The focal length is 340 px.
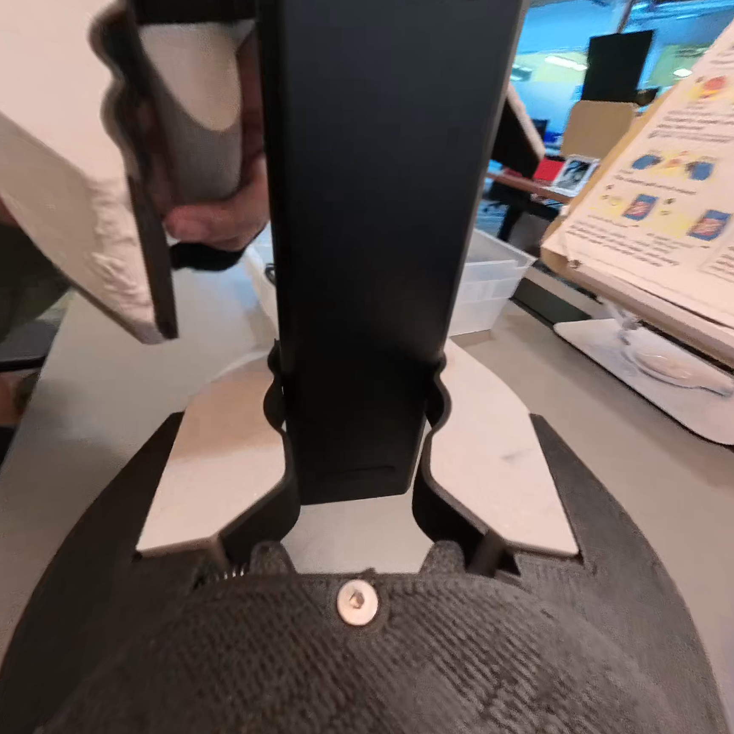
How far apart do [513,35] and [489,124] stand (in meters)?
0.01

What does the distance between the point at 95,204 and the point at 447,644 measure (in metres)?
0.07

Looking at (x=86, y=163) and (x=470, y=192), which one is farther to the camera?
(x=470, y=192)

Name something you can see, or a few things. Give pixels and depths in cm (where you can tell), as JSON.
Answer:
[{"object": "stand", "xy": [678, 202], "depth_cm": 34.8}, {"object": "clear plastic bin", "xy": [488, 282]}]

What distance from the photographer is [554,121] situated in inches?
193.14

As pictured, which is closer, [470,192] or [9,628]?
[470,192]

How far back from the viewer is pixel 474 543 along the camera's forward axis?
0.07m

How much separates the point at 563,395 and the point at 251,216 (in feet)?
1.19

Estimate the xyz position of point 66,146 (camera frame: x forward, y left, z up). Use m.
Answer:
(0.045, 0.041, 0.030)

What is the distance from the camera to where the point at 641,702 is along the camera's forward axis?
4.3cm

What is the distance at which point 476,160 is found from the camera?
0.07 m

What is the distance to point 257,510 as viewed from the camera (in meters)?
0.07

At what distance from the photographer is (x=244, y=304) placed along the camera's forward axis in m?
0.42

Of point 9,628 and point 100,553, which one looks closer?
point 100,553

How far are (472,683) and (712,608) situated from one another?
0.29 meters

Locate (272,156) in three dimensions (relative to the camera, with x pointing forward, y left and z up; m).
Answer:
(0.067, 0.019, 0.041)

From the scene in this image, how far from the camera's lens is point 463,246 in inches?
3.29

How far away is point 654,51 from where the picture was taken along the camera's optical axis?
16.641ft
